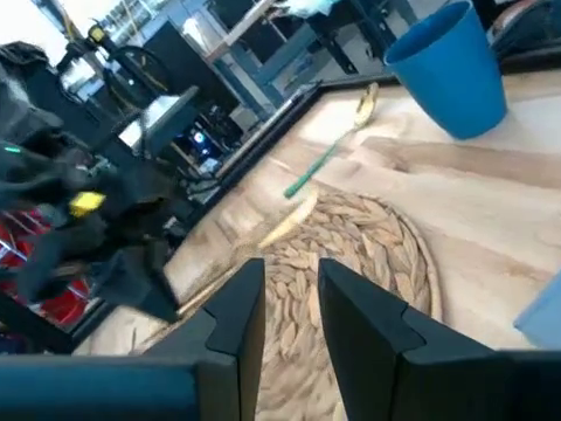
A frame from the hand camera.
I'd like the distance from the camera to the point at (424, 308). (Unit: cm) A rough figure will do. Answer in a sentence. Along the camera's viewing axis, the point at (424, 308) is 25 centimeters out.
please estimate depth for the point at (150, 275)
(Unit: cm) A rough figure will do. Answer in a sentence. Along the camera's viewing axis, the point at (150, 275) is 34 centimeters out.
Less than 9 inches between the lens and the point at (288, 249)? No.
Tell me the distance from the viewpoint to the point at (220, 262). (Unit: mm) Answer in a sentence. In camera coordinates, the point at (220, 262) has a depth of 511 millimeters.
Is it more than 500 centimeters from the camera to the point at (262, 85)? No.
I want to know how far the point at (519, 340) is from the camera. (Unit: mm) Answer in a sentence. The point at (519, 340) is at a depth of 210 millimeters.
